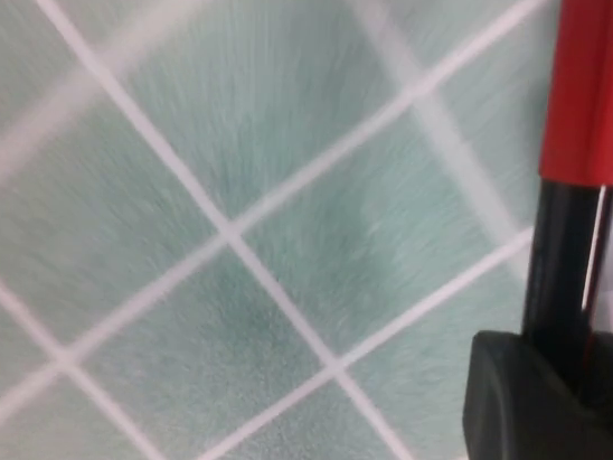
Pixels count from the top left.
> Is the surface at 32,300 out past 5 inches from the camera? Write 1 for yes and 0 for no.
1
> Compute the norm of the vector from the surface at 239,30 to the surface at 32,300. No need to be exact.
3 inches.
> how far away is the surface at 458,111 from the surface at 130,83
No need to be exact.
3 inches.
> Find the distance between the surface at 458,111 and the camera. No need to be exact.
6 inches.
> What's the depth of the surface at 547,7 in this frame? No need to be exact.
6 inches.
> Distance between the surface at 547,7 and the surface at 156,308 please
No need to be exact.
4 inches.
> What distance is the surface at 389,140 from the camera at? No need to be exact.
6 inches.
